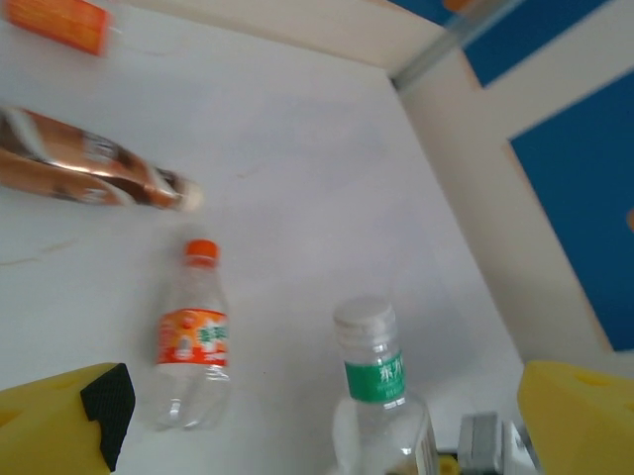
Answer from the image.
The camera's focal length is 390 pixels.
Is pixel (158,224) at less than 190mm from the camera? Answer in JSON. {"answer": false}
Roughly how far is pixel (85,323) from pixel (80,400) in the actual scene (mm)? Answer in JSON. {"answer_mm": 265}
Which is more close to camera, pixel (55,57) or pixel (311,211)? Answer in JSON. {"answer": "pixel (55,57)"}
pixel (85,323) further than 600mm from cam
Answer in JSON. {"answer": false}
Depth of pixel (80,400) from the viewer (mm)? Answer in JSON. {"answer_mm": 76}
